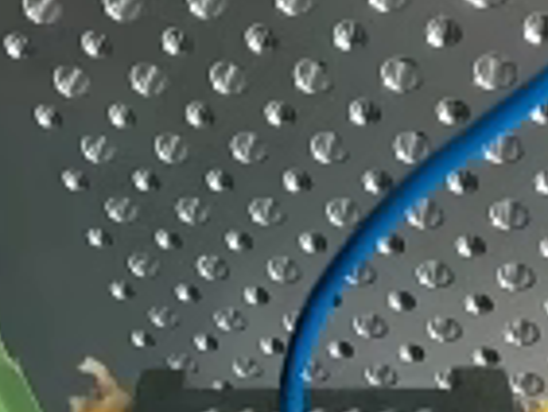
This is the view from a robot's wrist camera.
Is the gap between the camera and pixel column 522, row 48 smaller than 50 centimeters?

Yes

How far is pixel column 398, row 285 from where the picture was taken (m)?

Approximately 0.298 meters

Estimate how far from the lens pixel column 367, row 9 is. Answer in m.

Approximately 0.247 meters

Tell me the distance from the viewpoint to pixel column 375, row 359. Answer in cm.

Approximately 32.0 centimeters

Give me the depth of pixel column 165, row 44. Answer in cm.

Approximately 26.8 centimeters

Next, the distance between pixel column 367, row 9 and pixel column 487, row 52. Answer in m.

Approximately 0.027 meters

